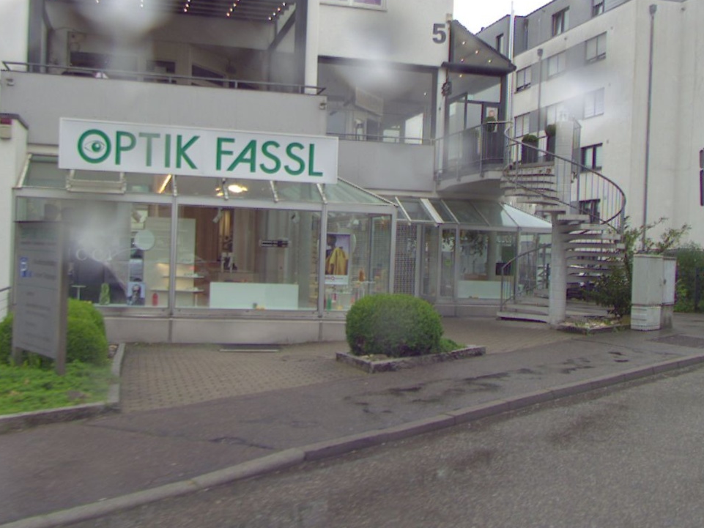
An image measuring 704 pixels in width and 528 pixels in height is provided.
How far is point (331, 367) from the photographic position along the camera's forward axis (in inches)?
368

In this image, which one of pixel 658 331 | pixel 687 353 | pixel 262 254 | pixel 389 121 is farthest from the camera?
pixel 389 121

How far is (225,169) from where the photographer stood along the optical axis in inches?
490

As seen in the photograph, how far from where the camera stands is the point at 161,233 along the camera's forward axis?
12616mm

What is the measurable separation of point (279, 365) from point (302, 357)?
111cm

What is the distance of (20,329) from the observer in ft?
24.6

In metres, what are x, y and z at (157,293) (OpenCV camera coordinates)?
(-3.42, 0.49, 12.47)

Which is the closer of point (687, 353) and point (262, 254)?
point (687, 353)

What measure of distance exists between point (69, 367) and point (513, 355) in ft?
20.7

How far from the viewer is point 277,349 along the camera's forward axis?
39.7 feet

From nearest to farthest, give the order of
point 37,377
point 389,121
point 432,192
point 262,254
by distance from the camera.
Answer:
point 37,377 → point 262,254 → point 432,192 → point 389,121

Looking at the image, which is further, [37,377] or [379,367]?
[379,367]

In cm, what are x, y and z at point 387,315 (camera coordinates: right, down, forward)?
(46, 65, 976)

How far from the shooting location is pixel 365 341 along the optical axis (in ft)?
32.5

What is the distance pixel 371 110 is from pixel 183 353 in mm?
14272

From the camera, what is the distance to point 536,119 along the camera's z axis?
150 ft

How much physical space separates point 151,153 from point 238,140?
1.51m

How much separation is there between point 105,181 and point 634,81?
3218 centimetres

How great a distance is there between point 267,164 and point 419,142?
8305 mm

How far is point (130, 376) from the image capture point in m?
8.07

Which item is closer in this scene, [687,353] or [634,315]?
[687,353]

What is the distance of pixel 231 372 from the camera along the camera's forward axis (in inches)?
340

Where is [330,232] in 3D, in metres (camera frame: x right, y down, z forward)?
(-0.50, -0.66, 15.91)
